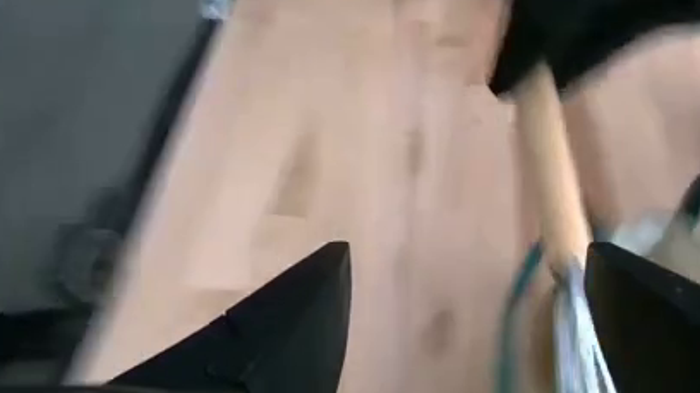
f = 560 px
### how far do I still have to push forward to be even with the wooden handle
117 mm

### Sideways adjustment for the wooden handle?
36 mm to the right

